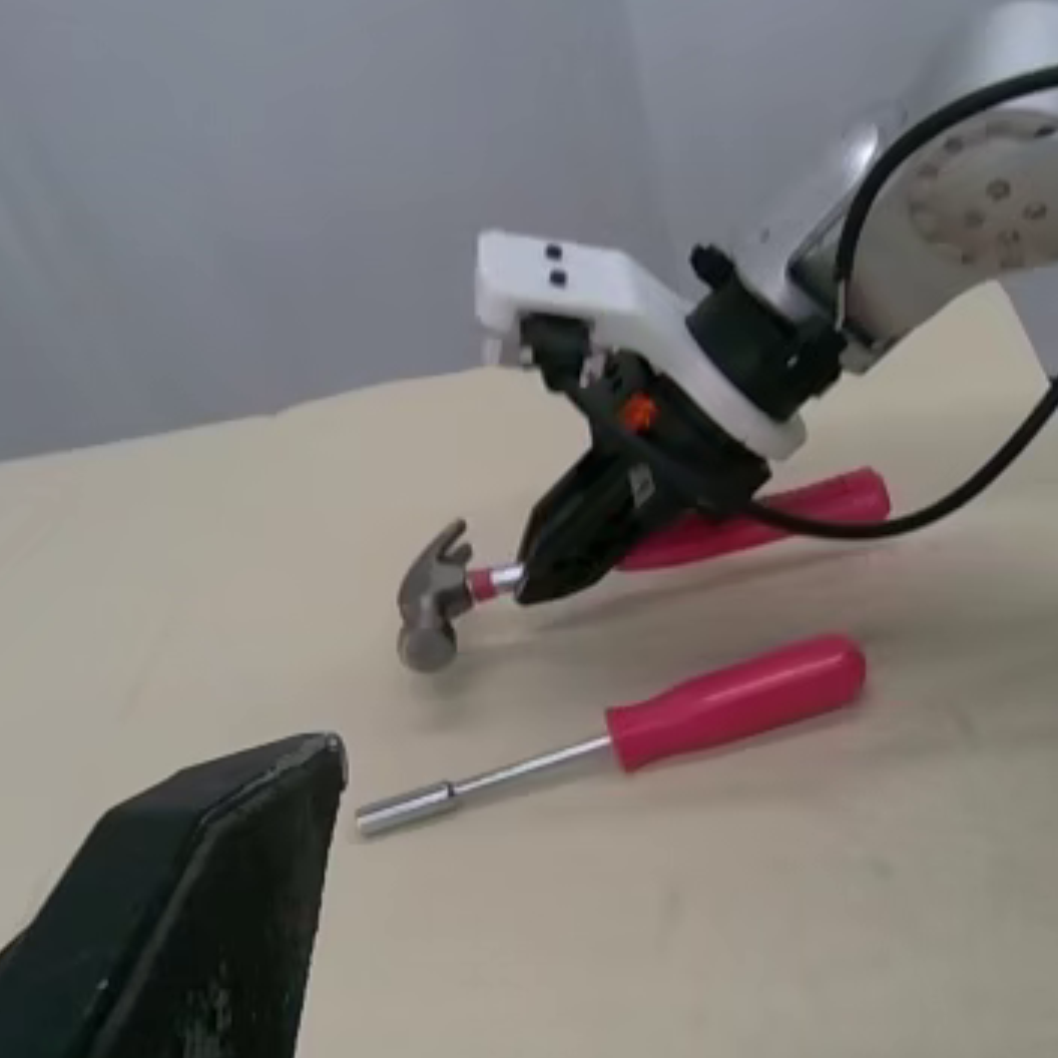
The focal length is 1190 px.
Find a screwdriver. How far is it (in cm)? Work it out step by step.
Position in the image: (807, 680)
Edge pixels: (358, 828), (862, 660)
Apparent size = √((862 - 358)² + (828 - 660)²) = 531 px
Physical size ≈ 16.8 cm
Distance from the camera = focal length · physical size / apparent size = 1190 · 16.8 / 531 = 37.6 cm
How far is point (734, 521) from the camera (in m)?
0.414
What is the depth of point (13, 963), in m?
0.063
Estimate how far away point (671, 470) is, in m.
0.360
